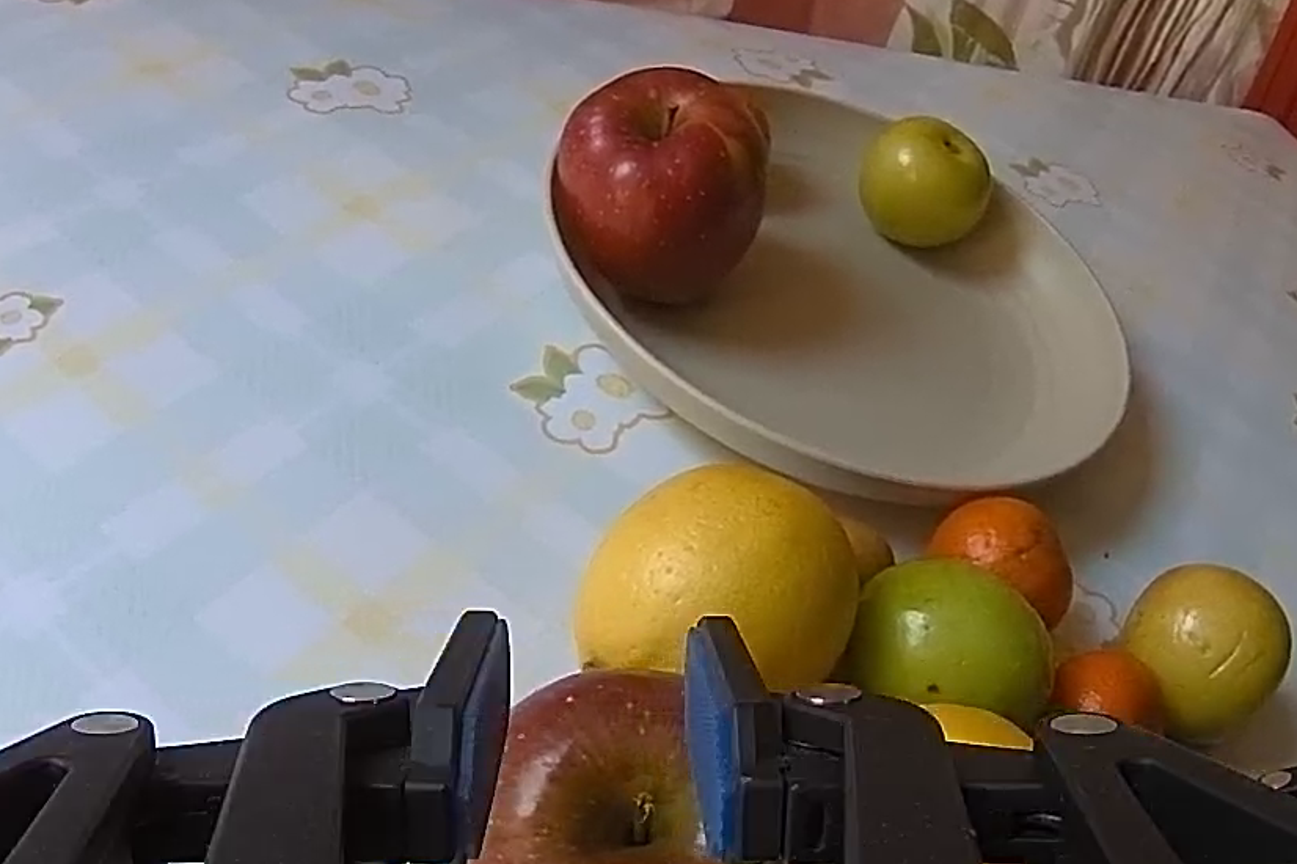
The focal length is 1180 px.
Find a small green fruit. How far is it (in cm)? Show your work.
Location: (924, 183)
Edge pixels: (926, 117), (926, 250)
Size in pixels = 250 - 117 = 133 px
Real size ≈ 4.7 cm
Depth = focal length * real size / size in pixels = 1180 * 4.7 / 133 = 41.7 cm
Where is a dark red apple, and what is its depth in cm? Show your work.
Location: (658, 183)
Edge pixels: (643, 305), (674, 68)
Size in pixels = sqrt((674 - 643)^2 + (305 - 68)^2) = 239 px
Real size ≈ 7.0 cm
Depth = focal length * real size / size in pixels = 1180 * 7.0 / 239 = 34.6 cm
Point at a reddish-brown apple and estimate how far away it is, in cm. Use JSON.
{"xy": [617, 825], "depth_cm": 17.7}
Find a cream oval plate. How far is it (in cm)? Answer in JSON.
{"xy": [930, 402], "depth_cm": 35.4}
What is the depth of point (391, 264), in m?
0.35
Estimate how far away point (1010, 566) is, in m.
0.27
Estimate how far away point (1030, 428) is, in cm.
35.4
